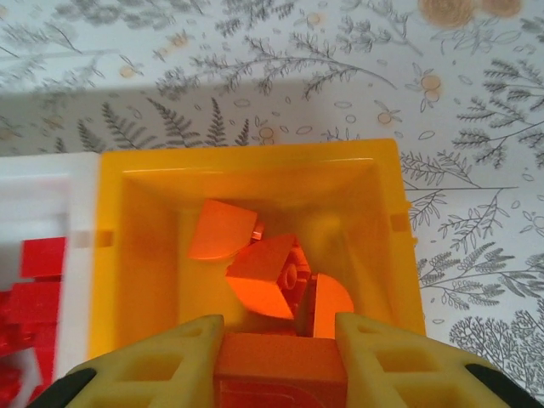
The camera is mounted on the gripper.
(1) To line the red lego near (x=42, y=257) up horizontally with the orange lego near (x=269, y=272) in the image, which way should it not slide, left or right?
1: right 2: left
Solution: 2
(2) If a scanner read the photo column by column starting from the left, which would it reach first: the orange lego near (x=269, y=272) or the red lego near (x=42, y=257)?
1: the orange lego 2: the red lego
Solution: 2
